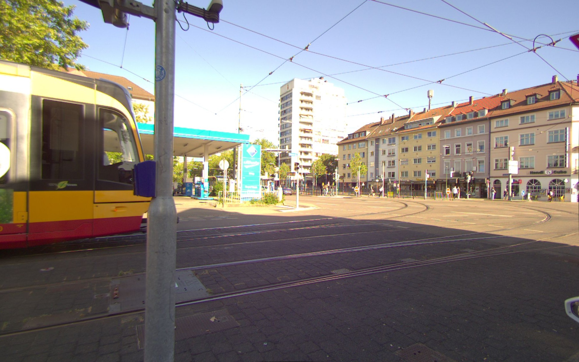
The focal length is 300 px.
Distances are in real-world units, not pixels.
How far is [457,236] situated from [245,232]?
5.75m

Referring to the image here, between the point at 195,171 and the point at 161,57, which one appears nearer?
the point at 161,57

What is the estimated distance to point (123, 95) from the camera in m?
5.88

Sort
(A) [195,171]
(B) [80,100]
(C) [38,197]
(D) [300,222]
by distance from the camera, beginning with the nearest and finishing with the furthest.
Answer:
1. (C) [38,197]
2. (B) [80,100]
3. (D) [300,222]
4. (A) [195,171]

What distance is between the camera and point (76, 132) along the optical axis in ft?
18.0

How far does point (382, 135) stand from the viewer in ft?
252

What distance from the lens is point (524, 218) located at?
12.7 metres

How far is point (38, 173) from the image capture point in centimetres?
514

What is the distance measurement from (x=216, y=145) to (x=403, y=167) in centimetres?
5494

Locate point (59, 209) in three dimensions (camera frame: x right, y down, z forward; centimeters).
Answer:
(-417, 46, 532)

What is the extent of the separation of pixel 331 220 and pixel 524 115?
56.3 m

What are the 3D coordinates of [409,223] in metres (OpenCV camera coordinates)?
(4.21, 1.38, 10.65)

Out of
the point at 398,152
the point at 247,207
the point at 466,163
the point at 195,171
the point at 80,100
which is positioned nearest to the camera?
the point at 80,100

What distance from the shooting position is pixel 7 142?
16.7 feet

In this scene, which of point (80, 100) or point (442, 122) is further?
point (442, 122)

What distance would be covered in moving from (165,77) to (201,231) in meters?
7.12

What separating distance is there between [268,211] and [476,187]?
54496 millimetres

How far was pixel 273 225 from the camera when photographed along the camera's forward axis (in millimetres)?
9515

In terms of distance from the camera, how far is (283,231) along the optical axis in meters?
8.30

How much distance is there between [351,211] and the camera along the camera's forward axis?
1544cm

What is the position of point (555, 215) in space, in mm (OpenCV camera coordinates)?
(12865, 1509, 14480)

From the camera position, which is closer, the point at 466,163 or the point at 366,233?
the point at 366,233

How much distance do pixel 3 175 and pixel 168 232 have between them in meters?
3.70
